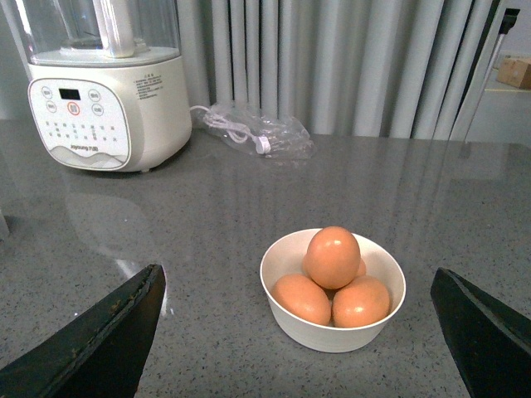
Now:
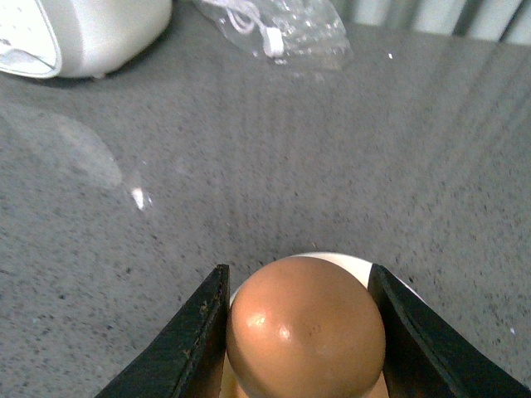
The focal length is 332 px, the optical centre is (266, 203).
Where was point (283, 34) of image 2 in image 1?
[269, 139]
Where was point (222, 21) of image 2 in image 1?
[226, 136]
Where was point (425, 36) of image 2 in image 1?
[362, 138]
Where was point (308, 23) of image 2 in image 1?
[285, 132]
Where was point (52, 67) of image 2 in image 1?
[123, 162]
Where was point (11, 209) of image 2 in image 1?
[102, 243]
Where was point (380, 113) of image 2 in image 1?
[340, 178]
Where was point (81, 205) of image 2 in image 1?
[152, 238]
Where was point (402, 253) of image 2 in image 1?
hidden
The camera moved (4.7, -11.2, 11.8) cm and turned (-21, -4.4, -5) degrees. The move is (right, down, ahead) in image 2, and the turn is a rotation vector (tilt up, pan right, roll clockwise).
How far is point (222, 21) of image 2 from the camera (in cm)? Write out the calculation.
Match in image 1: (226, 136)
Lens distortion: small
Corrected for the turn = (226, 136) rotated by (21, 4.4, 5) degrees = (260, -10)
Disparity in x = 260 - 222 = 38 px
Pixels from centre = 260 - 266 = -6 px
Depth = (focal length × move right - pixels from centre × move ahead) / disparity = (332 × 4.7 - (-6) × 11.8) / 38 = (1560.4 - (-70.8)) / 38 = 1631.2 / 38 = 42.9 cm
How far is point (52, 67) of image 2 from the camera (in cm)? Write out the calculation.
Match in image 1: (123, 162)
Lens distortion: small
Corrected for the turn = (123, 162) rotated by (21, 4.4, 5) degrees = (146, 17)
Disparity in x = 146 - 52 = 94 px
Pixels from centre = 146 - 266 = -120 px
Depth = (focal length × move right - pixels from centre × move ahead) / disparity = (332 × 4.7 - (-120) × 11.8) / 94 = (1560.4 - (-1416)) / 94 = 2976.4 / 94 = 31.7 cm
